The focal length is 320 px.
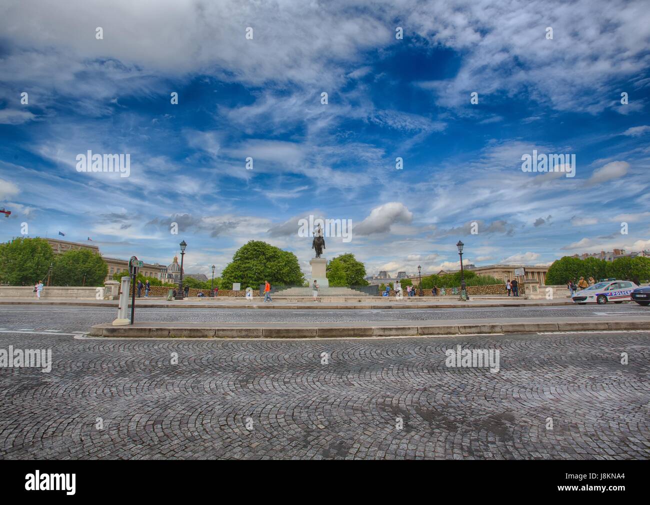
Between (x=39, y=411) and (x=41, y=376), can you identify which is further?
(x=41, y=376)

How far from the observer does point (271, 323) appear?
35.3 ft

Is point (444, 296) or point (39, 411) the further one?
point (444, 296)

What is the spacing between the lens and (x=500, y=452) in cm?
280

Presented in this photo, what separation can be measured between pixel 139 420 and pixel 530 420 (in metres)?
4.26

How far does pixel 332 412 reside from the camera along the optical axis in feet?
12.2

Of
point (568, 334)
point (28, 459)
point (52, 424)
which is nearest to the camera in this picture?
point (28, 459)

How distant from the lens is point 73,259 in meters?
75.1

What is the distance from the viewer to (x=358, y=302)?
1122 inches

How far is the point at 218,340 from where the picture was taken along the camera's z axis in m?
8.42

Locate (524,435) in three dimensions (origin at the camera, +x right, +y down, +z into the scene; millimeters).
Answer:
(1939, 1781, 3094)

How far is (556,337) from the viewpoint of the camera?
852 centimetres

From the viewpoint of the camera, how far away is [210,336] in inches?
350

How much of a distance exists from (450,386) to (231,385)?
3.20 m

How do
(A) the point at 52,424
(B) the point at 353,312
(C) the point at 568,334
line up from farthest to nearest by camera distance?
(B) the point at 353,312 > (C) the point at 568,334 > (A) the point at 52,424

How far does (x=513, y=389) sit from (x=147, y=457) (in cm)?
453

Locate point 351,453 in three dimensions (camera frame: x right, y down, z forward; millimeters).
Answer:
(231, 1763, 2795)

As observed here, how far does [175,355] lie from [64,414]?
3.01 meters

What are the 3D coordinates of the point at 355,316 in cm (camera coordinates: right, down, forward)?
(146, 308, 1530)

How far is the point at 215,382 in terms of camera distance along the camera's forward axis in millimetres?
4844

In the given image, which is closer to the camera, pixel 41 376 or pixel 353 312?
pixel 41 376

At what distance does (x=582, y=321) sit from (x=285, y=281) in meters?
54.7

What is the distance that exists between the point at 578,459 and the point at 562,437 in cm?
38
